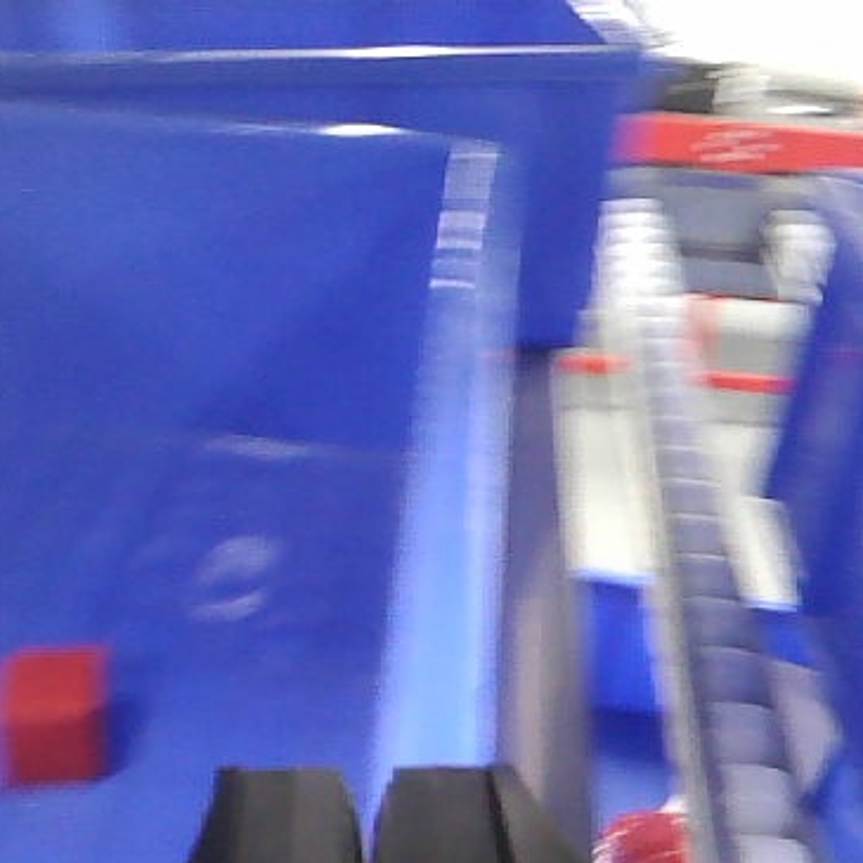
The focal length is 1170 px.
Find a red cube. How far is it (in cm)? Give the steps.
Location: (48, 698)
Endpoints: (47, 649), (47, 783)
Size in the image = 783 - 649 = 134 px
Actual size ~ 4.8 cm
Distance = focal length * actual size / size in the image = 1170 * 4.8 / 134 = 41.9 cm
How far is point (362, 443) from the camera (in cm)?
62.4
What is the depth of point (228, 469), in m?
0.611
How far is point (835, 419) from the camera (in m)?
0.509
